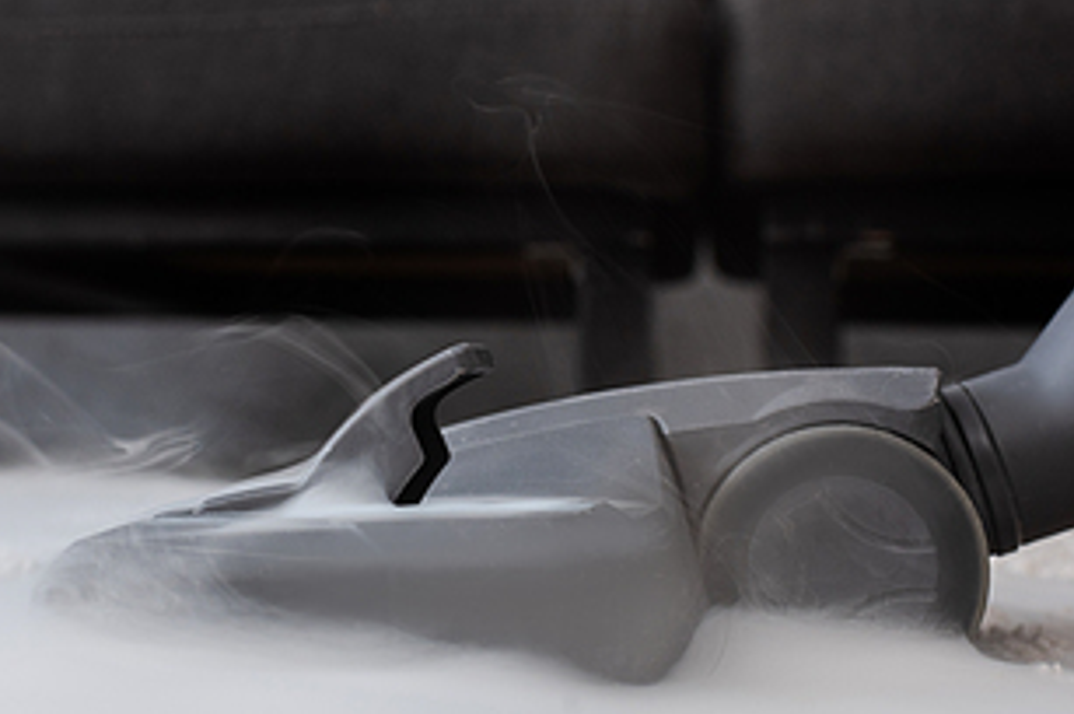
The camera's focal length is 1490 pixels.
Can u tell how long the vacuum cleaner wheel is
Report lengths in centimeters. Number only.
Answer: 7.4
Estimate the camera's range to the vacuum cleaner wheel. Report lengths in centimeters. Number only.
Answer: 39.4
